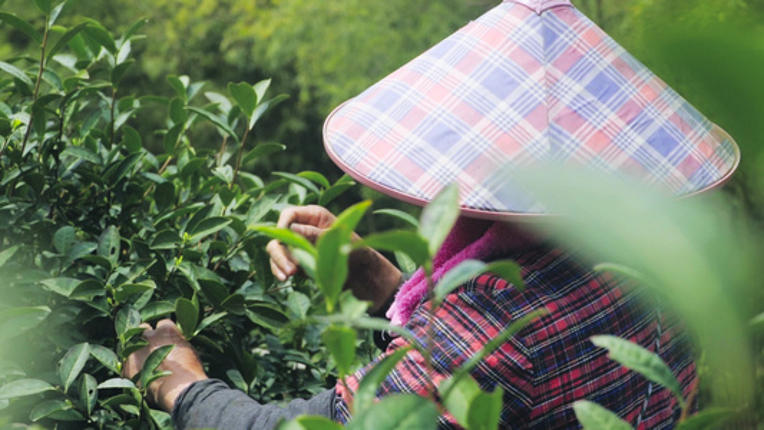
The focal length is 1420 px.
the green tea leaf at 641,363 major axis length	0.07 m
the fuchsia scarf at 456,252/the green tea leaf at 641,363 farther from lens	The fuchsia scarf
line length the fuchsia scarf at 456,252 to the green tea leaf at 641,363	0.56 m
